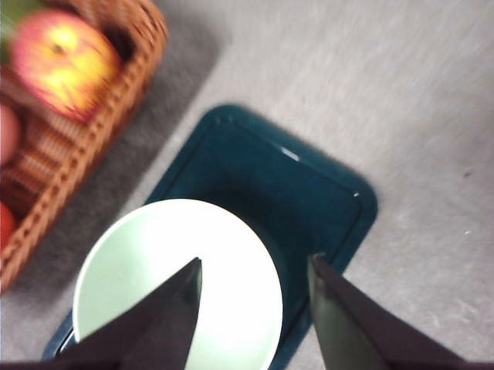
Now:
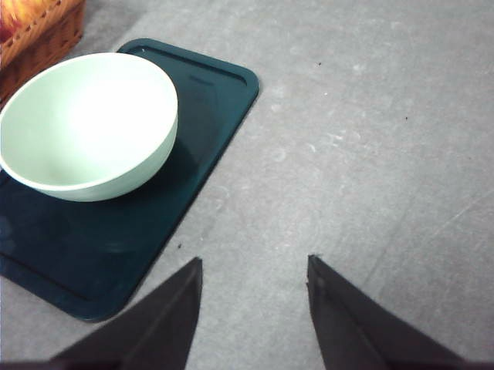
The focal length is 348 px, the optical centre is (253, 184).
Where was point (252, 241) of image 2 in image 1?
out of view
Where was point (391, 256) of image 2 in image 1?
out of view
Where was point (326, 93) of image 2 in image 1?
[467, 231]
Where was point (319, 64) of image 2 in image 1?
[467, 176]
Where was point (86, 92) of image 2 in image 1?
[166, 235]
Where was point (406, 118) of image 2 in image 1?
out of view
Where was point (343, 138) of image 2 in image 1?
[477, 311]
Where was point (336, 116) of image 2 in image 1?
[474, 272]
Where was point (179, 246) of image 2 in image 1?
out of view
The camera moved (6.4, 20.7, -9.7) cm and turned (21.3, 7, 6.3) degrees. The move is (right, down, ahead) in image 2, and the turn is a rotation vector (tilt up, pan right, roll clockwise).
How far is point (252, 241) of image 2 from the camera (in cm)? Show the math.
Match in image 1: out of view, so can't triangulate
Depth ~ 27.2 cm
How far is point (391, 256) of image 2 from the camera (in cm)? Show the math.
Match in image 1: out of view, so can't triangulate
Depth ~ 26.4 cm
